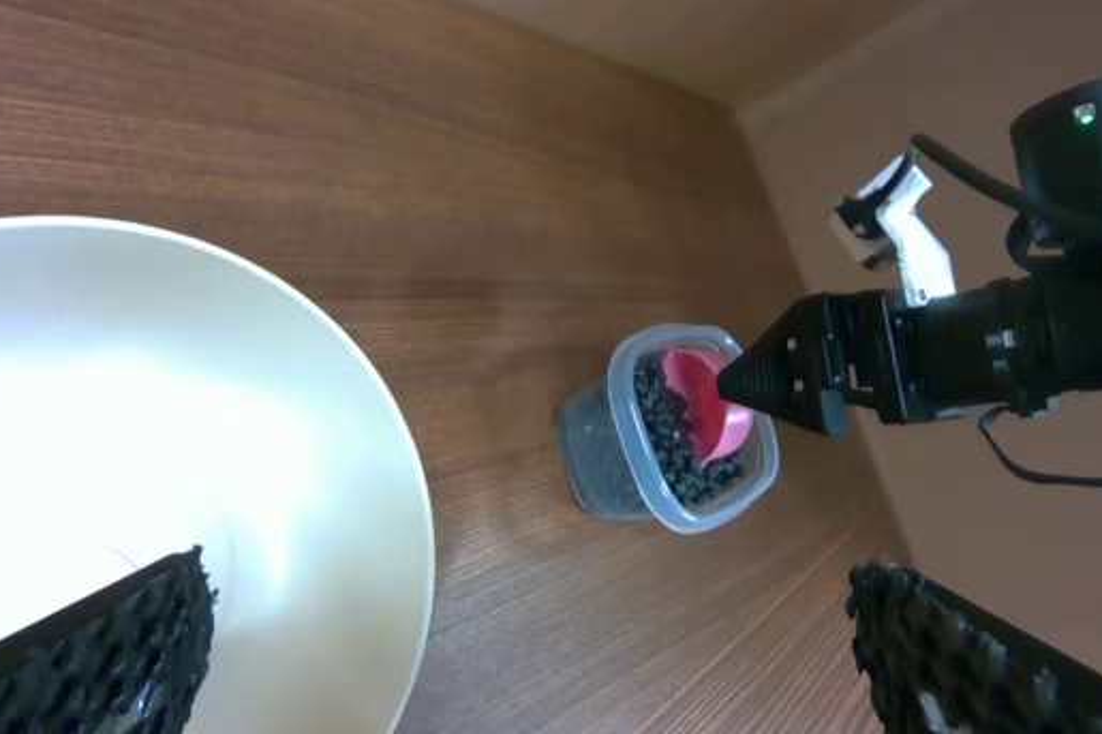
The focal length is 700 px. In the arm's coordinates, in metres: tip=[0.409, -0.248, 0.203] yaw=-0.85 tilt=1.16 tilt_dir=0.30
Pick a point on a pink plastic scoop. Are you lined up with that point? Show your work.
Pink plastic scoop: pixel (722, 420)
Going straight down, the gripper lands at: (108, 686)
Offset right in the image: about 0.275 m
Offset up in the image: about 0.162 m
Image right, in the arm's axes = (cos(yaw), sin(yaw)) = (cos(-0.85), sin(-0.85)) = (0.660, -0.751)
Image up, in the arm's axes = (-sin(yaw), cos(yaw)) = (0.751, 0.660)
Move = offset right * image right + offset up * image up = 0.275 * (0.660, -0.751) + 0.162 * (0.751, 0.660) = (0.303, -0.100) m
Goal = tip + move = (0.409, -0.248) + (0.303, -0.100) = (0.712, -0.348) m
Distance to move = sqrt(0.303^2 + (-0.100)^2) = 0.319 m
Lined up (within 0.02 m)? 0.319 >= 0.02, so no
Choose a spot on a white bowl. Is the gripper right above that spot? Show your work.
White bowl: pixel (127, 409)
Going straight down, the gripper lands at: (108, 686)
Offset right in the image: about -0.027 m (as if seen from straight overhead; perspective puts the point's pixel right of the landing spot)
Offset up in the image: about 0.083 m
Image right, in the arm's axes = (cos(yaw), sin(yaw)) = (cos(-0.85), sin(-0.85)) = (0.660, -0.751)
Image up, in the arm's axes = (-sin(yaw), cos(yaw)) = (0.751, 0.660)
Move = offset right * image right + offset up * image up = -0.027 * (0.660, -0.751) + 0.083 * (0.751, 0.660) = (0.045, 0.075) m
Goal = tip + move = (0.409, -0.248) + (0.045, 0.075) = (0.454, -0.173) m
Distance to move = sqrt(0.045^2 + 0.075^2) = 0.087 m
Lined up (within 0.02 m)? 0.087 >= 0.02, so no
